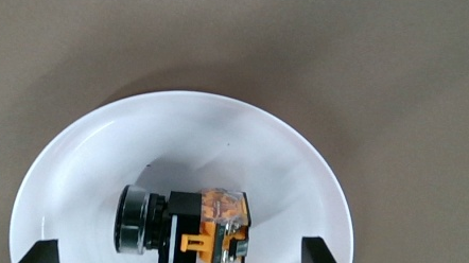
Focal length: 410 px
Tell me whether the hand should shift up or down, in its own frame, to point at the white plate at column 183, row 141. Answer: up
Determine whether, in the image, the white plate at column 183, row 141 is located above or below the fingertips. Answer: above
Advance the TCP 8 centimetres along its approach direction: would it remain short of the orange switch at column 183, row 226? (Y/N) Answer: N
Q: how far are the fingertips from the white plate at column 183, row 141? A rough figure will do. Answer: around 3 inches
